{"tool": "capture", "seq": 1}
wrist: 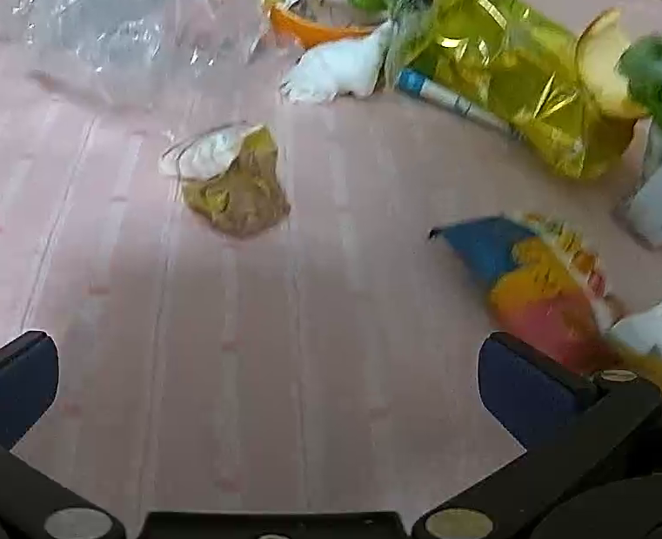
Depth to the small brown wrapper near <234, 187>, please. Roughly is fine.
Somewhere near 24cm.

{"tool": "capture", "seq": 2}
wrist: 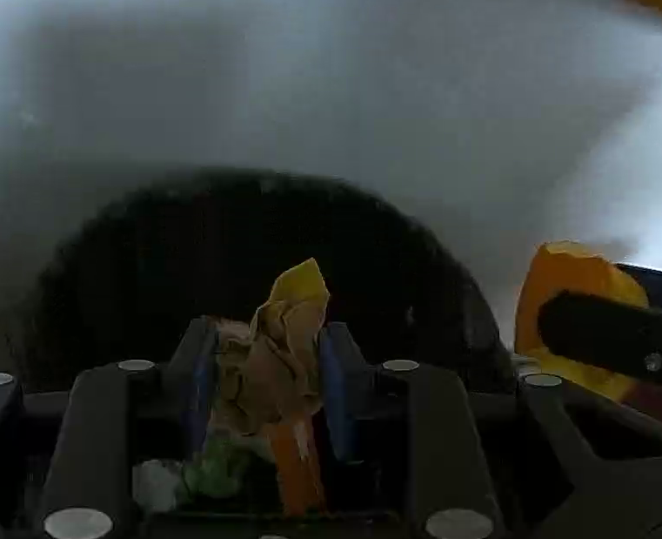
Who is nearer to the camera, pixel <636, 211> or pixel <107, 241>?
That would be pixel <107, 241>.

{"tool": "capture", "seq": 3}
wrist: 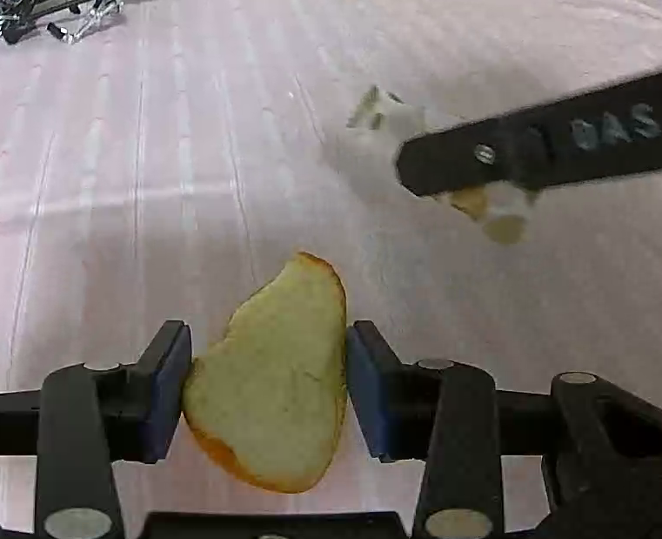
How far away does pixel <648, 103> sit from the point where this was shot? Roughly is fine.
Close to 10cm.

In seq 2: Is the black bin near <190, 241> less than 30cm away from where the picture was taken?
No.

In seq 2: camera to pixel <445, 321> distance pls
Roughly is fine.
Roughly 38cm from the viewpoint.

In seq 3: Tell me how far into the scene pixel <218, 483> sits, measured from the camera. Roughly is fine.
18cm, roughly.

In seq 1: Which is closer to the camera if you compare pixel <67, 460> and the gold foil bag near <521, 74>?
Pixel <67, 460>, I think.

